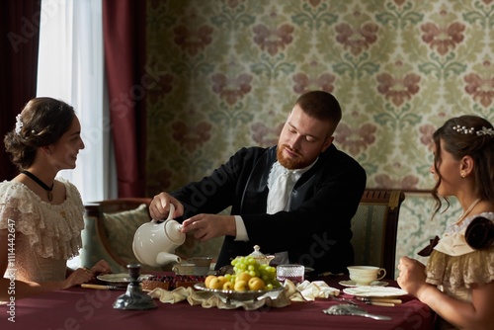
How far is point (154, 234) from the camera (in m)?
2.574
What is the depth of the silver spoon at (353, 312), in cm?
219.9
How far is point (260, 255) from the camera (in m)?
2.615
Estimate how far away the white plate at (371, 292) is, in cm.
252.1
